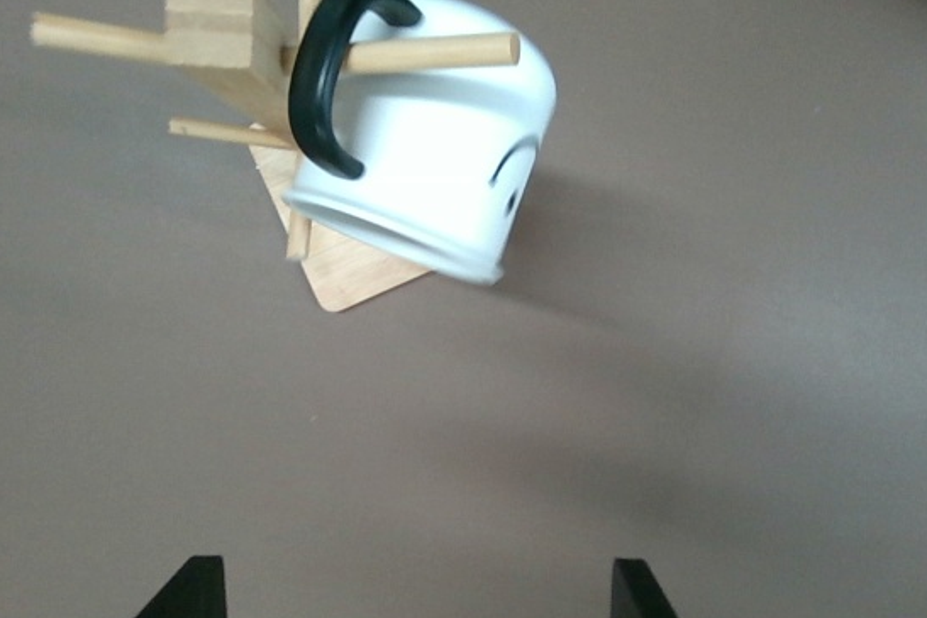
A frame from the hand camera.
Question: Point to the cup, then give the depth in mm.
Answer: (429, 144), 232 mm

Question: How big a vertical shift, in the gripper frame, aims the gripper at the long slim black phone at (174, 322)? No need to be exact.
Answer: This image doesn't seem to have a long slim black phone in it.

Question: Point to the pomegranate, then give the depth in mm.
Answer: This photo doesn't show any pomegranate.

